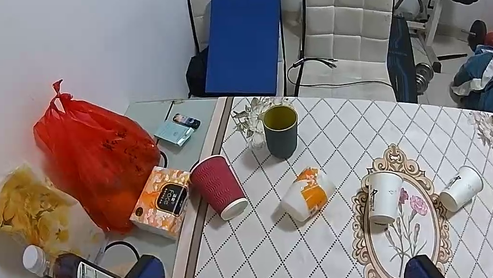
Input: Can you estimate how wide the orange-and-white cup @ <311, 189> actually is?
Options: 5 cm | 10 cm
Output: 10 cm
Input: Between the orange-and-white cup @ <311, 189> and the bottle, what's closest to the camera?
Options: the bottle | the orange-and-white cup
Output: the bottle
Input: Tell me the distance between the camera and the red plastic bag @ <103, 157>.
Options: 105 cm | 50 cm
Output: 50 cm
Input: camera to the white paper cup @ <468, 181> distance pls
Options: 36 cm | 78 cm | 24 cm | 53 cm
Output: 53 cm
